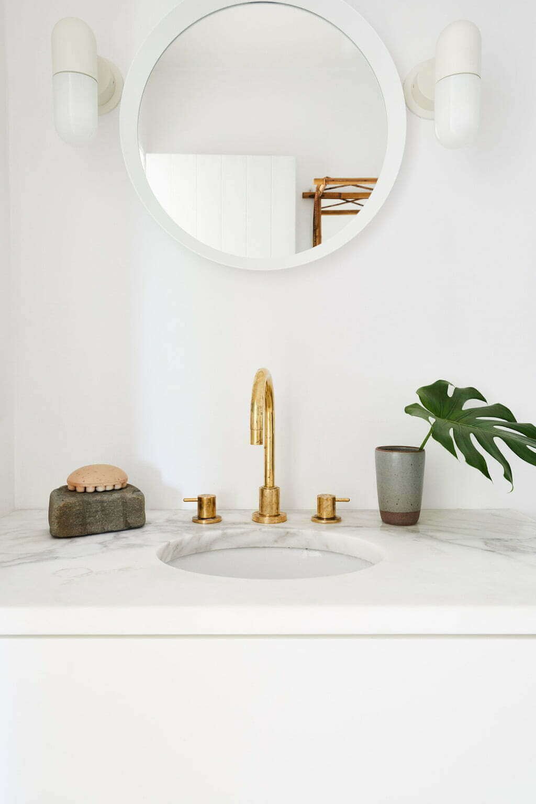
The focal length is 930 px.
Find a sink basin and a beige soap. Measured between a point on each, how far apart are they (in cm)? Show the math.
Sink basin: at (269, 553), depth ≈ 157.5 cm
Beige soap: at (97, 478), depth ≈ 154.7 cm
Difference across the image ≈ 31.3 cm
Depth difference = 157.5 - 154.7 = 2.8 cm
Distance = √(difference across the image² + depth difference²) = √(31.3² + 2.8²) = 31.4 cm
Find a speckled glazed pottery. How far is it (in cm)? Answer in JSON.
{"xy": [399, 483], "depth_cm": 155.6}
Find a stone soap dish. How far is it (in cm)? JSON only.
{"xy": [96, 505], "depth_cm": 151.8}
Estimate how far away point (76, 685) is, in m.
1.211
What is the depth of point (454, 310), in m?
1.724
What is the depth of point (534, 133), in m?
1.712
